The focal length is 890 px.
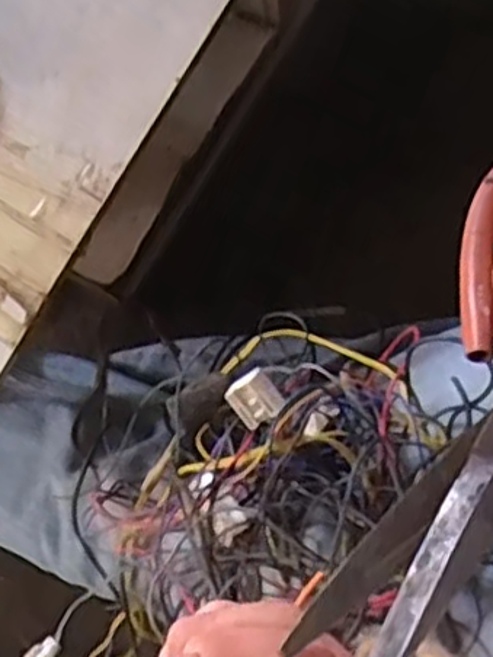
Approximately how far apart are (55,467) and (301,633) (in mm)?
379

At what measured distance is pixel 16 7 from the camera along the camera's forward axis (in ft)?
1.654

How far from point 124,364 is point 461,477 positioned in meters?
0.477

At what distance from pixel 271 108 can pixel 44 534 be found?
1.530 feet

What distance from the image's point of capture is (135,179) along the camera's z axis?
78.8 cm

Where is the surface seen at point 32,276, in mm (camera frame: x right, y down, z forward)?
(-115, -28, 476)

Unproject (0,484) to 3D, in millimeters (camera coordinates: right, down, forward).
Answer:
(-169, 107, 621)

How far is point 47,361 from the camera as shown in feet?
2.365

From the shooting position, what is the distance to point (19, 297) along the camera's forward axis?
1.561ft

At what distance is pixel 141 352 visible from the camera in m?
0.694

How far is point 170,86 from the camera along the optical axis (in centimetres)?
49.0

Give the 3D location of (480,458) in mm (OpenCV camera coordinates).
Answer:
(64, 36, 248)

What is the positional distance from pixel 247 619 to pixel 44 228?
290 mm

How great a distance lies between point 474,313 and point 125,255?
0.573m

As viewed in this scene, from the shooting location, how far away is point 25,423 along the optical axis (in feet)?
2.045

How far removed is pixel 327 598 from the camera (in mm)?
237

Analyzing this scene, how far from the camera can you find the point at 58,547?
593mm

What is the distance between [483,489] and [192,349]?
1.497 ft
